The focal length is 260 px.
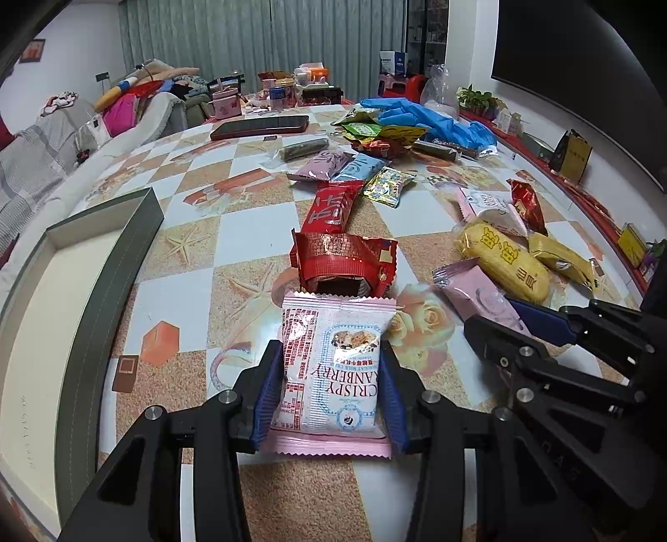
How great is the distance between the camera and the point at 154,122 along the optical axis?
121.0cm

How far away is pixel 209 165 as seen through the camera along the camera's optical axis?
27.2 cm

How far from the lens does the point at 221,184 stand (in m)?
0.237

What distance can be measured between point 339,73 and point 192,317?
330.0 cm

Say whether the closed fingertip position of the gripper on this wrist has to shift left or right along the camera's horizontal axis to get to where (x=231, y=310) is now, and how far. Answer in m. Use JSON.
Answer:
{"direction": "left", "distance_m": 0.056}

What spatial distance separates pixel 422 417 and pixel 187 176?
32.7 centimetres

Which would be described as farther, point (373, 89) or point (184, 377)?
point (373, 89)

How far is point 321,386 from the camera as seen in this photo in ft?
0.321

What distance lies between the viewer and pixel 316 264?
13.2cm

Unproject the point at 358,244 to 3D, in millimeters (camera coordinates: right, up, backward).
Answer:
(17, 23, -140)

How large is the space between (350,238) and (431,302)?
6.1 centimetres

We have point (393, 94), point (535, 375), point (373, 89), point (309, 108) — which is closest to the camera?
point (535, 375)

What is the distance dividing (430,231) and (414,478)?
0.168m

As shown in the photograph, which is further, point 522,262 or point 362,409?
point 522,262

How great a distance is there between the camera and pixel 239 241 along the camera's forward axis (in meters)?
0.181

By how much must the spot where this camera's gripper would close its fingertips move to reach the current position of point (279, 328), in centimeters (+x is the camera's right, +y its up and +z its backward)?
(-2.5, 1.1, -0.4)

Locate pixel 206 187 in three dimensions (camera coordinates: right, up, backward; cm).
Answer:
(-12.7, 10.3, -23.6)

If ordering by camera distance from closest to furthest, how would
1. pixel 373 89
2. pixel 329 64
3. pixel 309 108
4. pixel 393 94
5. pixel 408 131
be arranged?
pixel 408 131, pixel 309 108, pixel 393 94, pixel 329 64, pixel 373 89

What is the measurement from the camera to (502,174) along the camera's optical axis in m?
0.269

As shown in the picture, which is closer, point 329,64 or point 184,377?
point 184,377

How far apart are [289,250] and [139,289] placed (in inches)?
4.68

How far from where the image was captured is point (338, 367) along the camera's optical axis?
0.102 meters

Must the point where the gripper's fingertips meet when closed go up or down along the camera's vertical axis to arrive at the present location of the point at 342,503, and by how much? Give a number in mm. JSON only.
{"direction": "down", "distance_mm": 58}

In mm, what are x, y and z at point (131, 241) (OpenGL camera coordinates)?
(-150, 33, -152)

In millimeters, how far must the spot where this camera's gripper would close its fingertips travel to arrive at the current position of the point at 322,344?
23

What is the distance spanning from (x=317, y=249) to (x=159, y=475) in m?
0.122

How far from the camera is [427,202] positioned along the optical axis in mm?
213
